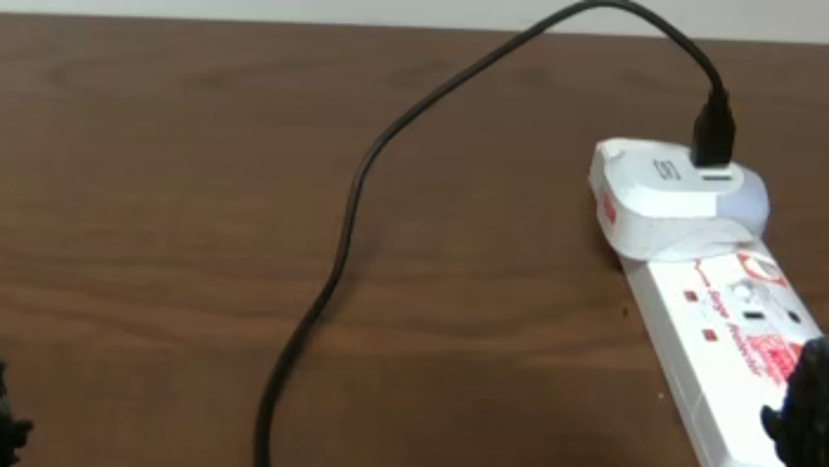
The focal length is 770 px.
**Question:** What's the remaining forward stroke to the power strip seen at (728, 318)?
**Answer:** Around 176 mm to go.

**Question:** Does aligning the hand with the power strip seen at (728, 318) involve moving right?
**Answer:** Yep.

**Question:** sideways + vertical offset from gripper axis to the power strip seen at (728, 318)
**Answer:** It's 136 mm to the right and 116 mm down in the gripper's frame.

